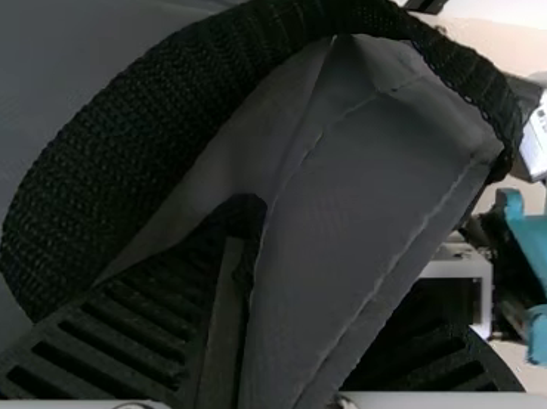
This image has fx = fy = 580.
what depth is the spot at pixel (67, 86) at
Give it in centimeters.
34.9 centimeters.
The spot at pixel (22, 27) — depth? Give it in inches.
13.8 inches.
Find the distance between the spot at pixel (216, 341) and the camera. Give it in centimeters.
9.1 centimeters.
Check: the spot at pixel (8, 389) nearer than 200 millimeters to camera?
Yes.
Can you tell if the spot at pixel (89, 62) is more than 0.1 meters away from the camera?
Yes.
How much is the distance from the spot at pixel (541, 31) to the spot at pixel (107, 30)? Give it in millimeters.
400 millimeters.
